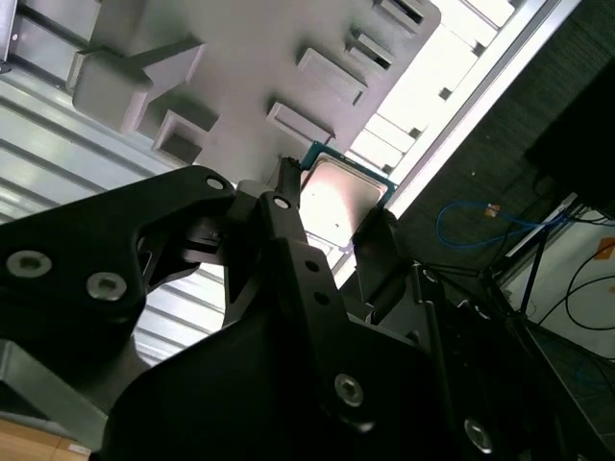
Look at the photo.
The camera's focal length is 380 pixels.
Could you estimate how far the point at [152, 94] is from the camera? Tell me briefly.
191 millimetres or so.
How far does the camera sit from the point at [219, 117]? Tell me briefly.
I'd say 318 millimetres.
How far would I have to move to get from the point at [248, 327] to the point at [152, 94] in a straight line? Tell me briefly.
Somewhere around 159 millimetres.
